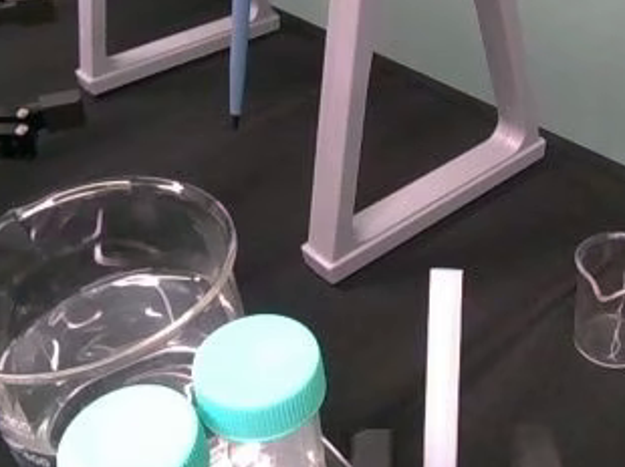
Input: For the log: distance between the rod at [444, 431] and pixel [232, 135]?
Output: 15.3 inches.
Input: Identify whichever of the rod at [444, 431] and pixel [224, 391] lies farther from the camera.
Output: Pixel [224, 391].
Input: What is the depth value of pixel [251, 139]?
Output: 20.7 inches.
Input: Checking: how far is pixel [1, 325] from my camera right now?
Output: 11.0 inches.
Input: Kindly provide the distance between pixel [251, 139] and pixel [404, 3].
Output: 19.4 inches.
Input: I want the one farther from the camera, pixel [537, 300] or pixel [232, 135].
Output: Pixel [232, 135].
Input: i need the depth for pixel [404, 3]
Output: 37.1 inches.
